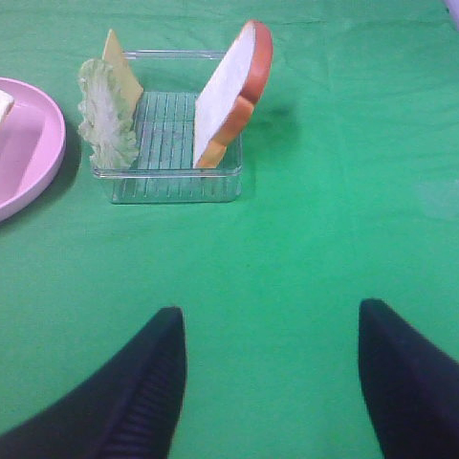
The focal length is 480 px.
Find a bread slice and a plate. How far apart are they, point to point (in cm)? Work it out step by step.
Bread slice: at (226, 102), depth ≈ 44.0 cm
Plate: at (22, 162), depth ≈ 47.1 cm
Offset in the image plane ≈ 20.8 cm
Depth offset = 47.1 - 44.0 = 3.1 cm
Distance = sqrt(offset in the image plane^2 + depth offset^2) = sqrt(20.8^2 + 3.1^2) = 21.0 cm
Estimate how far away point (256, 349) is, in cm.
36.8
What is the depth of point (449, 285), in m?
0.42
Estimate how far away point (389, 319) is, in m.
0.10
